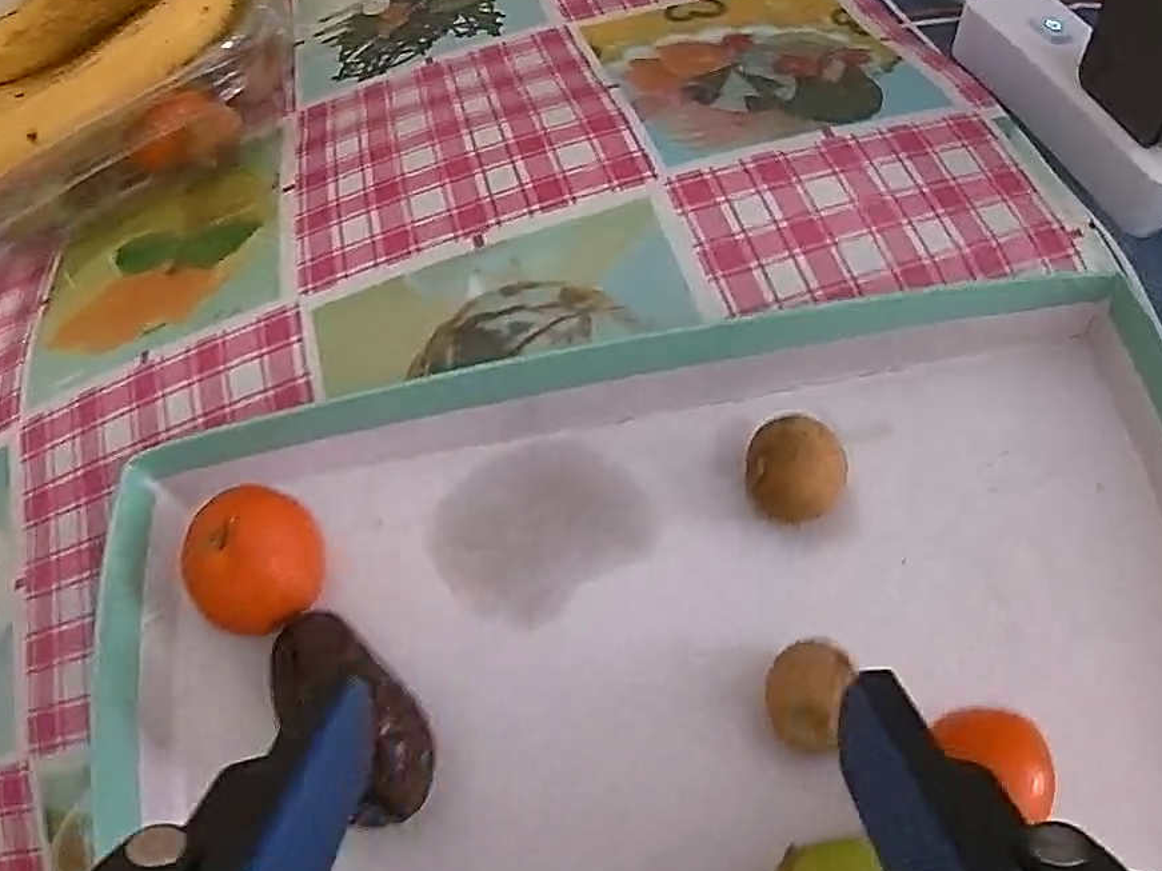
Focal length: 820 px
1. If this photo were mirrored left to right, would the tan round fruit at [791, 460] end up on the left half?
yes
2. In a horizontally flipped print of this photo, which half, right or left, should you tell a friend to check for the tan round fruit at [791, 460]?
left
